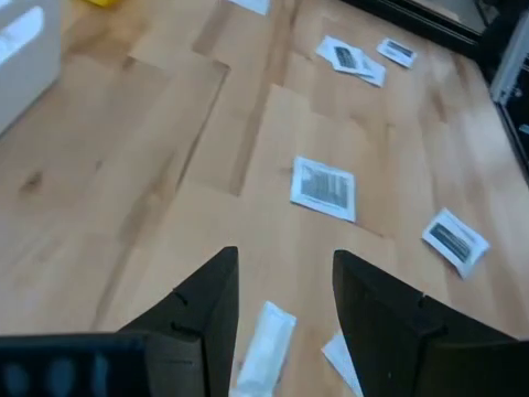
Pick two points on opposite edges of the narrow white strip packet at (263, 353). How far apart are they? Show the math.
True size ≈ 2.2 cm
Edge pixels: (248, 348), (283, 361)
Apparent size = sqrt((283 - 248)^2 + (361 - 348)^2) = 37 px
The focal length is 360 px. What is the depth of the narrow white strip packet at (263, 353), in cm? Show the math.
Distance from the camera = focal length * true size / apparent size = 360 * 2.2 / 37 = 21.4 cm
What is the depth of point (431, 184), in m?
0.349
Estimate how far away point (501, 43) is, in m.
0.551
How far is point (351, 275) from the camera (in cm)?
9.0
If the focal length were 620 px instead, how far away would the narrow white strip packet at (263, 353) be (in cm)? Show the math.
Distance from the camera = focal length * true size / apparent size = 620 * 2.2 / 37 = 36.9 cm
